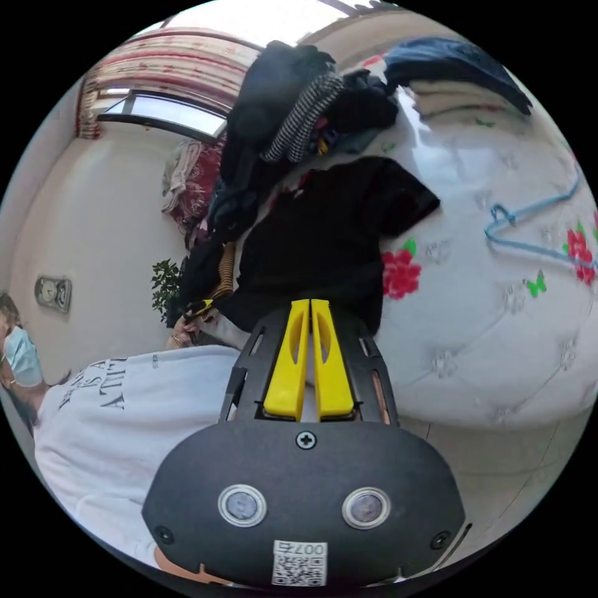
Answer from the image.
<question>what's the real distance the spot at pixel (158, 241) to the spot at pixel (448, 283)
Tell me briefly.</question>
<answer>About 83.7 inches apart.</answer>
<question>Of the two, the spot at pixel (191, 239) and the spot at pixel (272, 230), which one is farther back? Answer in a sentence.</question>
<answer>The farther one is the spot at pixel (191, 239).</answer>
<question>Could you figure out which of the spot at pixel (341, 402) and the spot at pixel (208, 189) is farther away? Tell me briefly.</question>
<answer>Farther: the spot at pixel (208, 189)</answer>
